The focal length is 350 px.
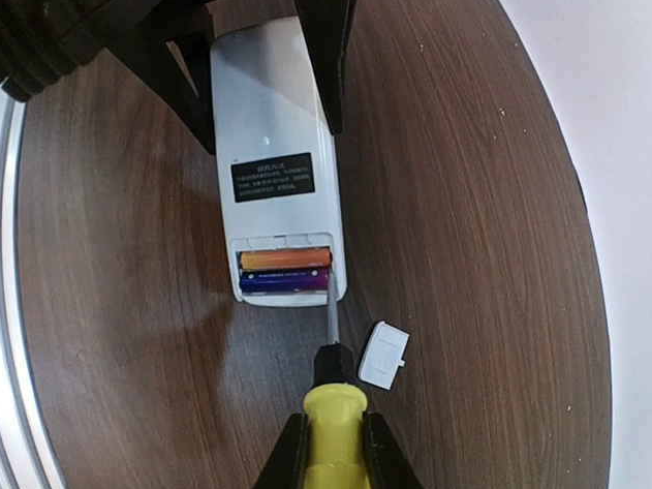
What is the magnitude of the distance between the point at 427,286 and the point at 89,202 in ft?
0.917

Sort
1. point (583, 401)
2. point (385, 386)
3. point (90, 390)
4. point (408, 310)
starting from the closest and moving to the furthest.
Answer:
point (90, 390), point (385, 386), point (408, 310), point (583, 401)

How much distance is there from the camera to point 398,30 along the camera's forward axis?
360 mm

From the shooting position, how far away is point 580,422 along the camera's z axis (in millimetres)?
371

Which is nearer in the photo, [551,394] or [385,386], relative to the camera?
[385,386]

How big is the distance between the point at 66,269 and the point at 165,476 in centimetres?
15.7

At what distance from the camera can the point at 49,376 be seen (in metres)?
0.173

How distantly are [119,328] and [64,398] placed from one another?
0.067m

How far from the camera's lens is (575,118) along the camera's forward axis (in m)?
0.472

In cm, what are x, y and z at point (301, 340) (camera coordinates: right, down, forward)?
(-1.8, 6.9, 24.7)

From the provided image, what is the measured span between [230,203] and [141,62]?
0.073 meters

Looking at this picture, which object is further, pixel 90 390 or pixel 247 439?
pixel 247 439

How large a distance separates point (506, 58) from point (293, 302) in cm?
53.3

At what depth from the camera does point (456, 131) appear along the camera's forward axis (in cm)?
35.7

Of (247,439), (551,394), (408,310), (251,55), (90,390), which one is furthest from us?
(551,394)

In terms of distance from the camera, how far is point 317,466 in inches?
2.58

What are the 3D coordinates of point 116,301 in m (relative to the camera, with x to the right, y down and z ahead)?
(-0.140, 0.038, 0.203)

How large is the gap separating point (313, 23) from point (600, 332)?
587 millimetres

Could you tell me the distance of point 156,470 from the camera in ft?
0.616

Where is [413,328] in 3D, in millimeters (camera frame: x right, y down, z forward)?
(74, 71, 286)

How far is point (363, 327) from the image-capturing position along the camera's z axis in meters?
0.268

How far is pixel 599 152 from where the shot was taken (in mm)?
444

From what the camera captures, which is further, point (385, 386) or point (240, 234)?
point (385, 386)
